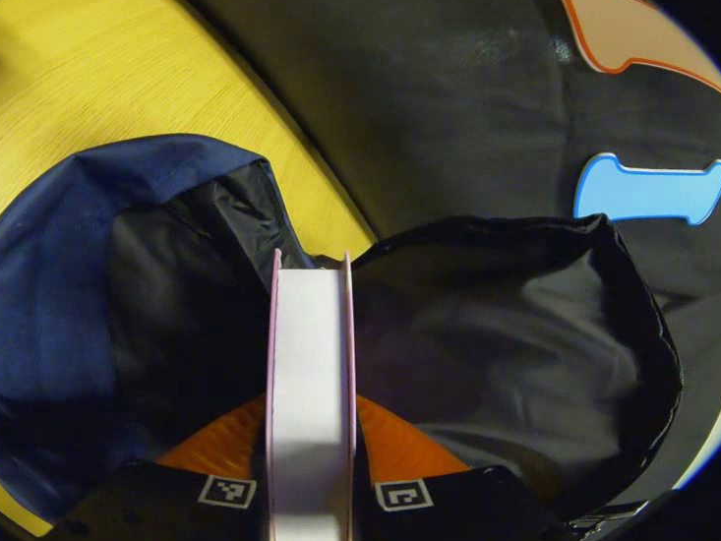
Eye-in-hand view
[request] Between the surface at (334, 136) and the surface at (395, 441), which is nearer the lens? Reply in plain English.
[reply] When the surface at (395, 441) and the surface at (334, 136) are compared by distance to the camera, the closer is the surface at (395, 441).
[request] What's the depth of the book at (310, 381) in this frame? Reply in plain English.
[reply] From the viewpoint of this photo, the book at (310, 381) is 10.4 centimetres away.
